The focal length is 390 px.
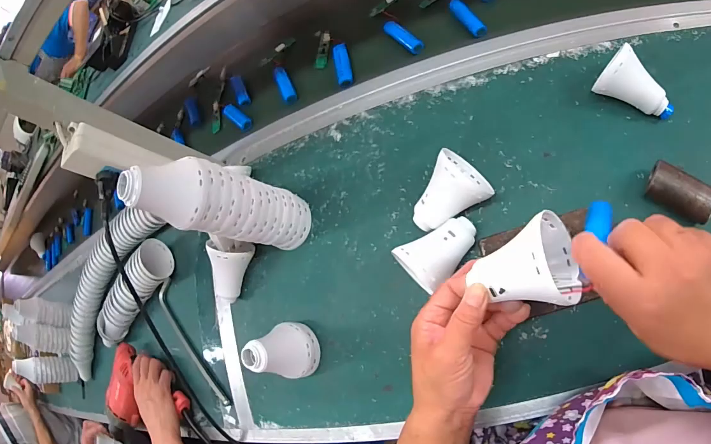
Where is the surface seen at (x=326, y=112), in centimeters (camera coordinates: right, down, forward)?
(-4.2, -14.1, 50.1)

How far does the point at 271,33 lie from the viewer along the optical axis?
601mm

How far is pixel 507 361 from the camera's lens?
34.4cm

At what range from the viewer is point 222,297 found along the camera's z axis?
51.0 centimetres

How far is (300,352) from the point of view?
41.8 centimetres

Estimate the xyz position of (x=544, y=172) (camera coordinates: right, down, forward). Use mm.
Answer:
(190, -53, 362)

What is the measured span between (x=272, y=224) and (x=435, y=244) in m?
0.18

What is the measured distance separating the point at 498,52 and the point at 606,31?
0.14 m

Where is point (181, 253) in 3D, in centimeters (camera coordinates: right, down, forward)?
(-28.8, 4.6, 59.2)

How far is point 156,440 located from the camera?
1.553ft

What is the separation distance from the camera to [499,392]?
33.9 cm

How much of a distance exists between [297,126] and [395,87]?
143 mm

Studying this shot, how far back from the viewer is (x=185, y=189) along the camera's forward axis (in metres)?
0.32

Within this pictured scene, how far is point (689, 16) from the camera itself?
303 millimetres

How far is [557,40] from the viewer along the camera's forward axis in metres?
0.38

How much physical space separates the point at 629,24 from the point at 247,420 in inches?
28.13
